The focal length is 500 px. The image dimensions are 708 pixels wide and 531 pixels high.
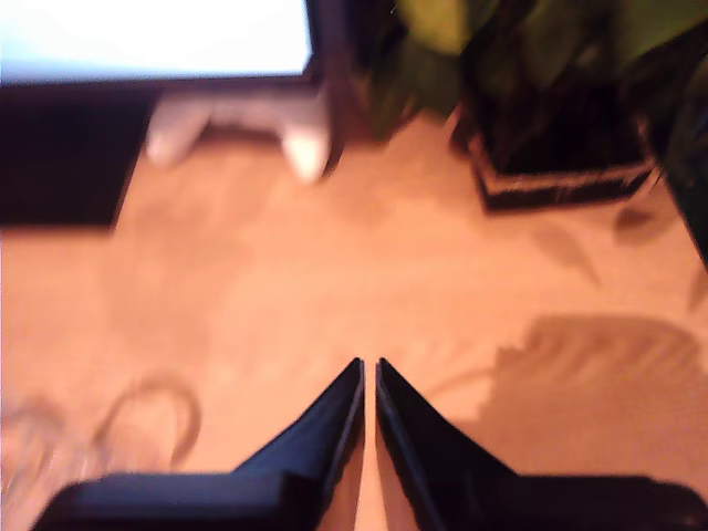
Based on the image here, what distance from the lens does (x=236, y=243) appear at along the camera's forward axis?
1.322ft

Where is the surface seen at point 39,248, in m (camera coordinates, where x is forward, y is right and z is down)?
(0.412, -0.262, -0.014)

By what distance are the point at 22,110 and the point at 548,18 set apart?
476mm

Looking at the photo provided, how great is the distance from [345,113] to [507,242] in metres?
0.193

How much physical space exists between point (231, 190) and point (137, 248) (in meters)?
0.089

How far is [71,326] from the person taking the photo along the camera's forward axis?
376mm

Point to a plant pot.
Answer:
(559, 166)

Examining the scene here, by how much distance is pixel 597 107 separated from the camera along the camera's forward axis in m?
0.426

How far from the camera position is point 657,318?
0.352 meters

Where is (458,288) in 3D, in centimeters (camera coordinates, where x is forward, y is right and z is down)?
(37.2, 7.3, 1.7)

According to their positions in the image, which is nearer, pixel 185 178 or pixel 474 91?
pixel 474 91

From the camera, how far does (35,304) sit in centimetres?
38.7

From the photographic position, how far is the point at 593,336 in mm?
348

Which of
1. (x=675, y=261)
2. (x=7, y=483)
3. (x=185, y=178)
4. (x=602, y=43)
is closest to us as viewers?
(x=602, y=43)

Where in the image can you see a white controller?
(238, 123)

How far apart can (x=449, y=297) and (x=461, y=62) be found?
0.160 m

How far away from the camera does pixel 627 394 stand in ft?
1.074

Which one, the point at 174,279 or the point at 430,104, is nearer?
the point at 430,104

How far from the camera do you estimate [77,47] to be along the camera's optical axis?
30.7cm
